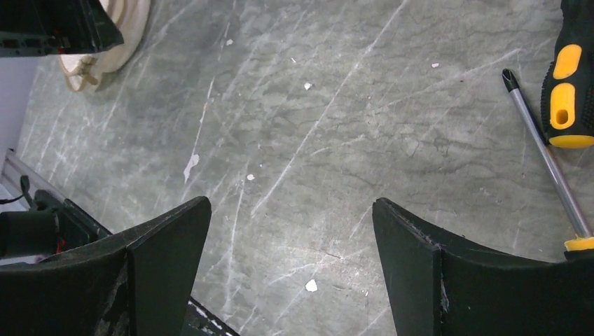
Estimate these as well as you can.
camera to the yellow-black screwdriver located at (564, 97) distance pls
=> 14.7 centimetres.
Has point (387, 165) got more than 30 centimetres of space between it and the camera? Yes or no?
=> No.
Tell me the depth offset from point (189, 215) to point (326, 22).
=> 12.6 centimetres.
Let me know the depth of point (151, 80).
=> 37.2 centimetres.
